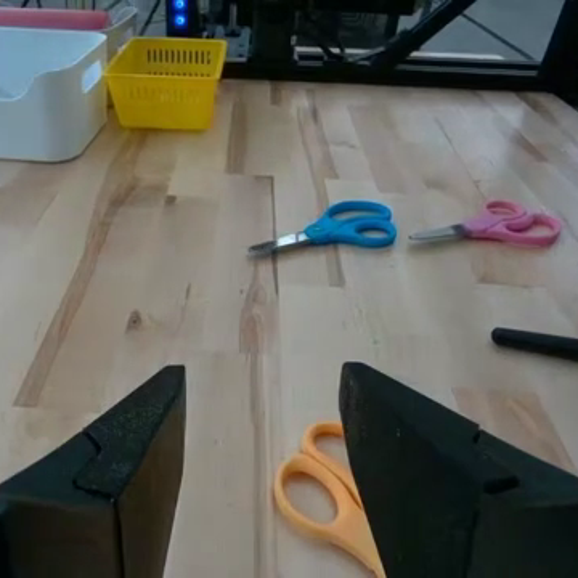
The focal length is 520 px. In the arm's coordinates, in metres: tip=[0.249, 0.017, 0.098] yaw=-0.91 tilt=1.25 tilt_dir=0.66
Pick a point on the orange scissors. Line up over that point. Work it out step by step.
Orange scissors: pixel (347, 530)
Going straight down, the gripper lands: below the picture
Error right in the picture ≈ 0.041 m
Error up in the picture ≈ 0.027 m
Picture right, in the arm's axes = (cos(yaw), sin(yaw)) = (cos(-0.91), sin(-0.91)) = (0.614, -0.790)
Picture up, in the arm's axes = (-sin(yaw), cos(yaw)) = (0.790, 0.614)
Move = error right × picture right + error up × picture up = 0.041 × (0.614, -0.790) + 0.027 × (0.790, 0.614) = (0.047, -0.016) m
Target = tip + move = (0.249, 0.017) + (0.047, -0.016) = (0.296, 0.001) m
Distance to move = √(0.047² + (-0.016)²) = 0.050 m
Lined up before moving (within 0.02 m)? 0.050 ≥ 0.02, so no
